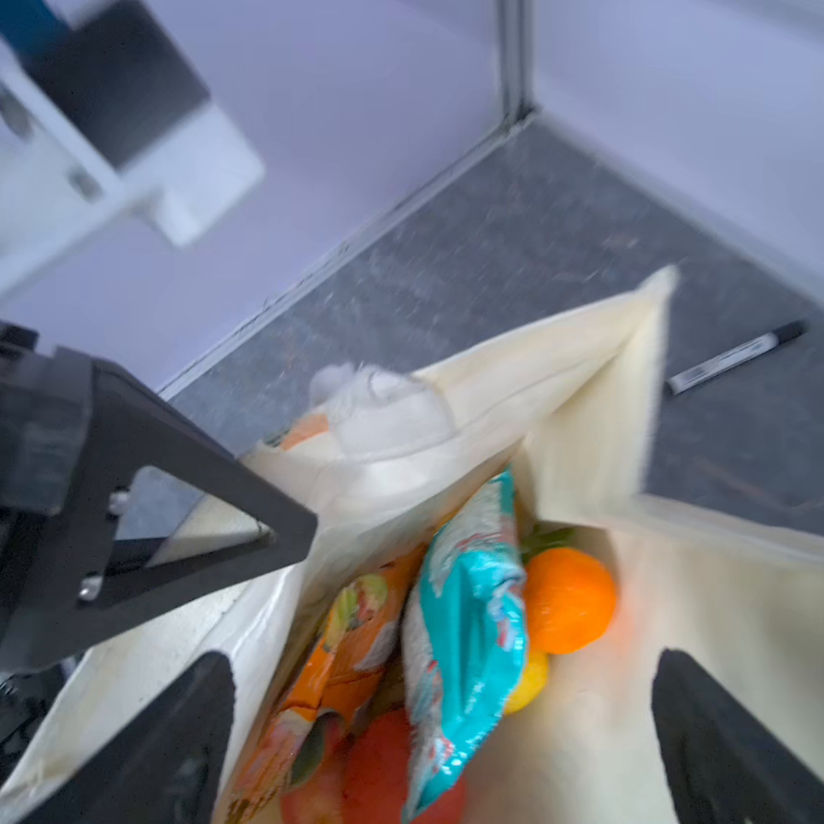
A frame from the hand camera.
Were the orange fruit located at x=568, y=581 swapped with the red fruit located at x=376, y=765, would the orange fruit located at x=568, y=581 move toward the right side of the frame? no
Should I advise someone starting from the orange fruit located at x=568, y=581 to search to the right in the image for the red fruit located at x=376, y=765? no
